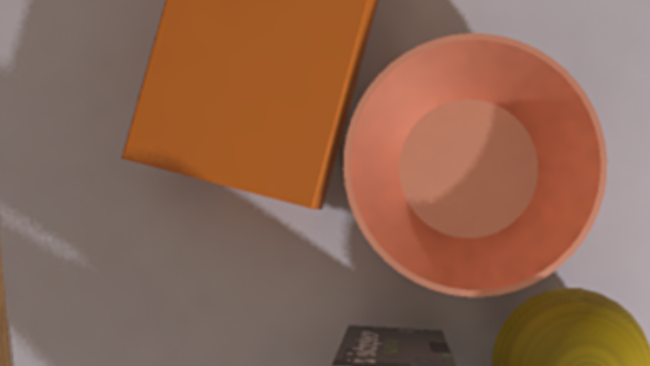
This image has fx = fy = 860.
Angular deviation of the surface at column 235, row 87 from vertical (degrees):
90 degrees
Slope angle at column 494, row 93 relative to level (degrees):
57 degrees
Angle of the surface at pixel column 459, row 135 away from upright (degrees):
90 degrees
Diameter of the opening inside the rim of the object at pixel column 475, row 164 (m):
0.09 m
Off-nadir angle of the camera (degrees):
5 degrees
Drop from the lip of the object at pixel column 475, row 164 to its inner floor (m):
0.03 m
